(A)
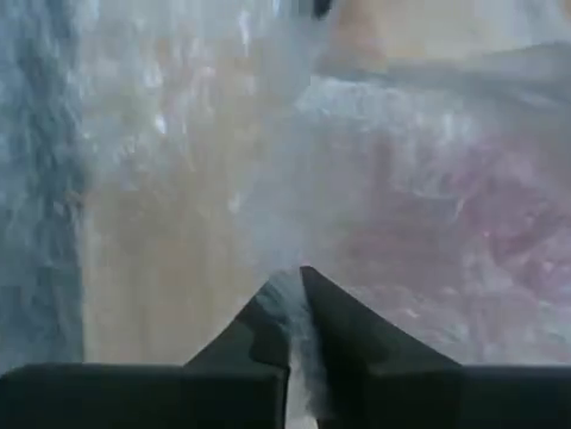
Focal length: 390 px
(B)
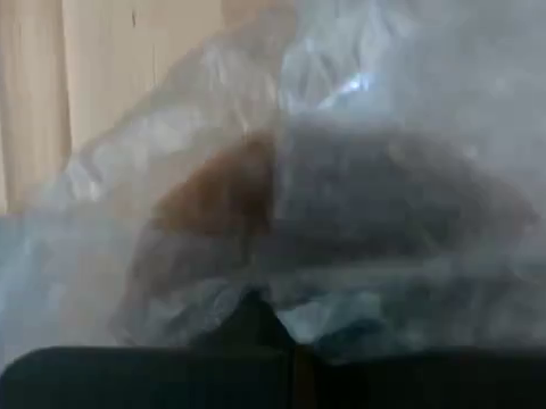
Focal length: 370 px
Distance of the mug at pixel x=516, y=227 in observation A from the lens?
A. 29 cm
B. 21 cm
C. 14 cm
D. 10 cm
A
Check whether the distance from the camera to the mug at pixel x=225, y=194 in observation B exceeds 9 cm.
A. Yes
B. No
A
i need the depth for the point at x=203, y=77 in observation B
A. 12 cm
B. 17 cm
B
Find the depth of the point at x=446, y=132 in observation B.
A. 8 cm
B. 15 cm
B
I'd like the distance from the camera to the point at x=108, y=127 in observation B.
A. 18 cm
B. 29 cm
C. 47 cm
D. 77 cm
A
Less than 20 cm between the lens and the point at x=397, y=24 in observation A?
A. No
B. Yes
A
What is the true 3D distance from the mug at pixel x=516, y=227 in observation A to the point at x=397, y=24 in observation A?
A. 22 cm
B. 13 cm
A
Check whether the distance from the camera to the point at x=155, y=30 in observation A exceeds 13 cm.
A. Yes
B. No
A
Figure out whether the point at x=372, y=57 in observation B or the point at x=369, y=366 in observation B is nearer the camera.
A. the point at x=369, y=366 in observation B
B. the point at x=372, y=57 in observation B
A
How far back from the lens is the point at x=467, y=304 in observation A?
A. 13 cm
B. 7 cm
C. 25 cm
C
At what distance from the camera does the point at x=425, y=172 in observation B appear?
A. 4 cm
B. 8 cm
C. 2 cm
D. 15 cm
D
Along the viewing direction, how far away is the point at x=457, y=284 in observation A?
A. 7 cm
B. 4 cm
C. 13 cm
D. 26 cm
D
